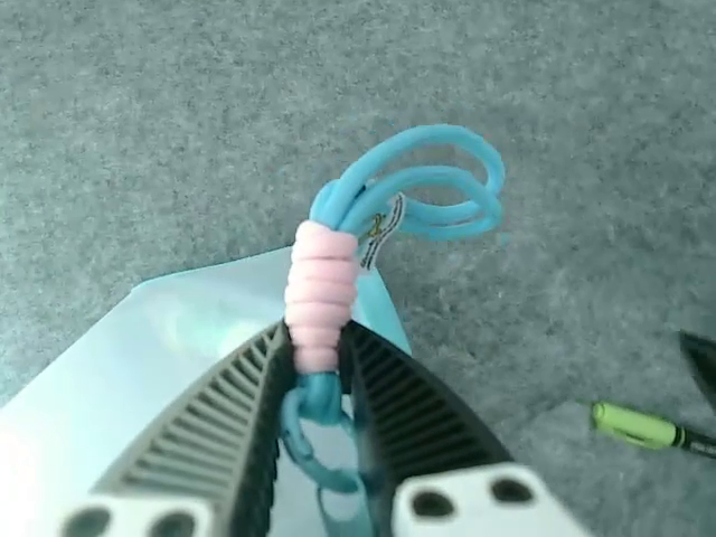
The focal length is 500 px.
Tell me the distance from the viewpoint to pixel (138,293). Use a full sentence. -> The image puts pixel (138,293) at a depth of 27.3 cm.
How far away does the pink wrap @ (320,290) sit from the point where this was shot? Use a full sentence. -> The pink wrap @ (320,290) has a depth from the camera of 12.4 cm.
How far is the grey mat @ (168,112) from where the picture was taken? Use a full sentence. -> Along the camera's viewing axis, the grey mat @ (168,112) is 30.3 cm out.
